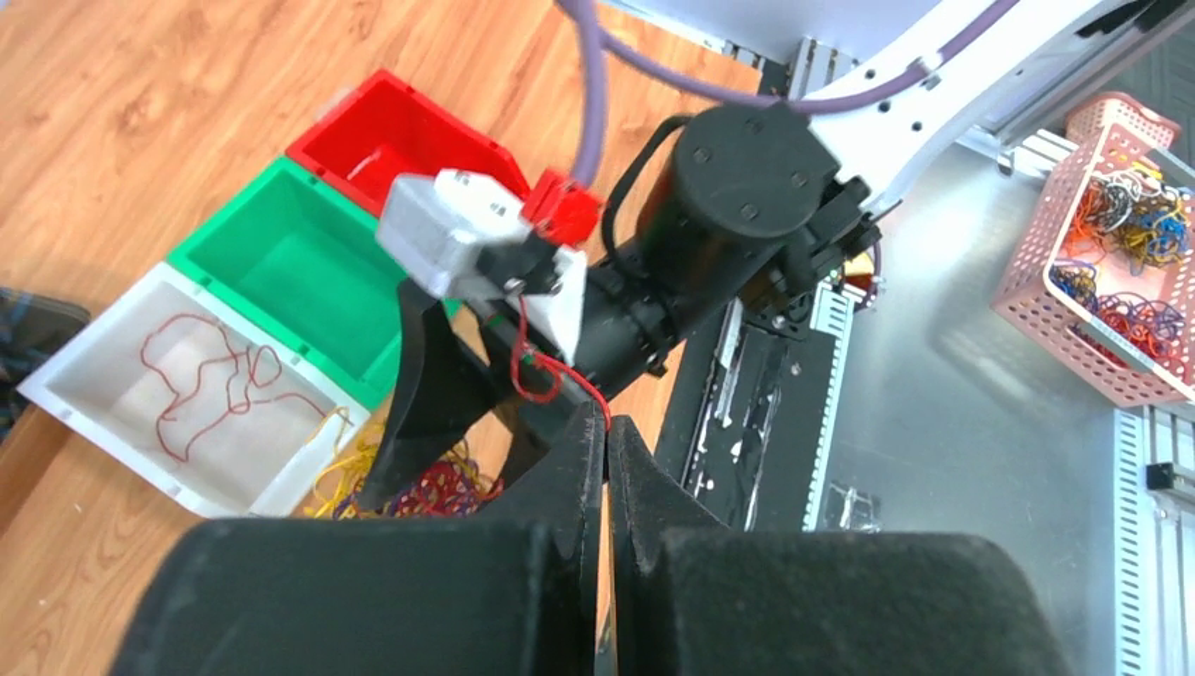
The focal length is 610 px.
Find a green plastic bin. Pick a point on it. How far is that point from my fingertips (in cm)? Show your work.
Where the fingertips would meet: pixel (605, 420), depth ≈ 14.9 cm
Green plastic bin: pixel (283, 254), depth ≈ 54.0 cm
Ahead = object depth − fingertip depth = 54.0 − 14.9 = 39.1 cm
Right of the fingertips ≈ -28.9 cm
Down from the fingertips ≈ -9.9 cm
Total distance = √(ahead² + right² + down²) = √(39.1² + (-28.9)² + (-9.9)²) = 49.6 cm
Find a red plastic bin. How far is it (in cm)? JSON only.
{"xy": [388, 134], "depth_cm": 58.1}
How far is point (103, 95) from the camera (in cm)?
55.0
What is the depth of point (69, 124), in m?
0.535
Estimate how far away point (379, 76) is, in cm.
52.8
